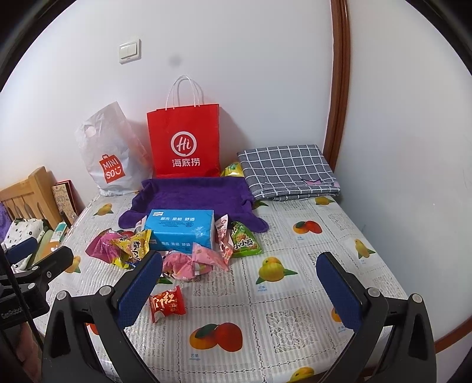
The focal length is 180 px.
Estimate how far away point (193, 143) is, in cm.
53.5
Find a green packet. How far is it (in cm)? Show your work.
Location: (244, 242)
Edges: (245, 226), (247, 255)
Size in the image = √((247 − 245)² + (255 − 226)²) = 29 px
Actual size ≈ 6.2 cm
Distance = focal length × actual size ÷ size in the image = 180 × 6.2 ÷ 29 = 38.5 cm
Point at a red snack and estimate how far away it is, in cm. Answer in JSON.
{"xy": [166, 303], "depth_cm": 24.2}
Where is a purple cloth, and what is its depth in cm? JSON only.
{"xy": [228, 196], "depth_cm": 55.7}
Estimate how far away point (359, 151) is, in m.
0.548
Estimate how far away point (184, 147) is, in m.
0.540
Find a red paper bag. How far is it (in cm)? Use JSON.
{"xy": [184, 135], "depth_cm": 51.5}
